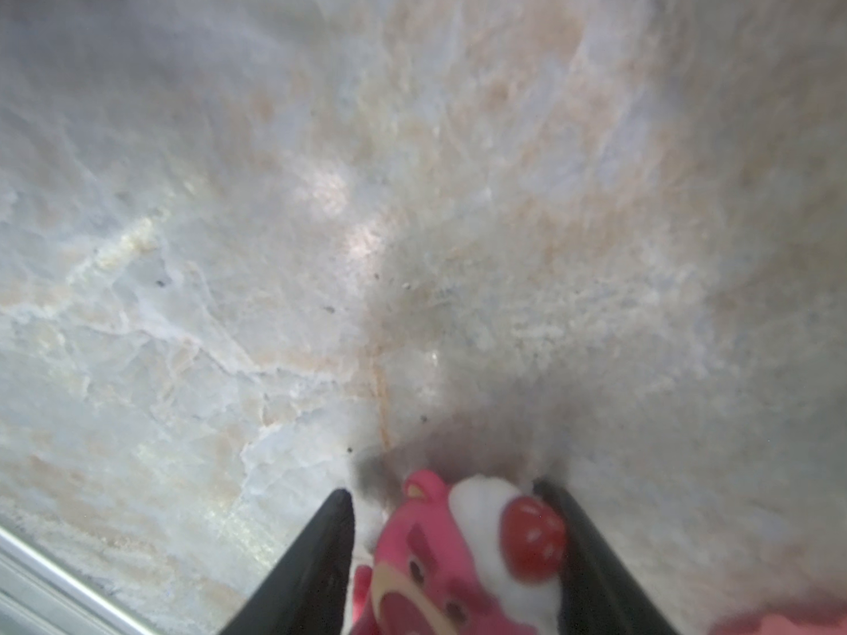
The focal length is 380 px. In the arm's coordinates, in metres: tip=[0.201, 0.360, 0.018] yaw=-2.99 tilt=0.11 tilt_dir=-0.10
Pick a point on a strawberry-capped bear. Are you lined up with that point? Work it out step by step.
Strawberry-capped bear: pixel (472, 543)
Going straight down, the gripper lands at: (445, 510)
Error right in the picture ≈ 0.007 m
Error up in the picture ≈ 0.013 m (measured parallel to the ground, though from here the point appears below the landing spot)
Picture right, in the arm's axes = (cos(yaw), sin(yaw)) = (cos(-2.99), sin(-2.99)) = (-0.989, -0.151)
Picture up, in the arm's axes = (-sin(yaw), cos(yaw)) = (0.151, -0.989)
Move = error right * picture right + error up * picture up = 0.007 * (-0.989, -0.151) + 0.013 * (0.151, -0.989) = (-0.005, -0.014) m
New position = tip + move = (0.201, 0.360) + (-0.005, -0.014) = (0.196, 0.346) m
Length of the move = sqrt((-0.005)^2 + (-0.014)^2) = 0.015 m
Lined up (within 0.02 m)? 0.015 < 0.02, so yes
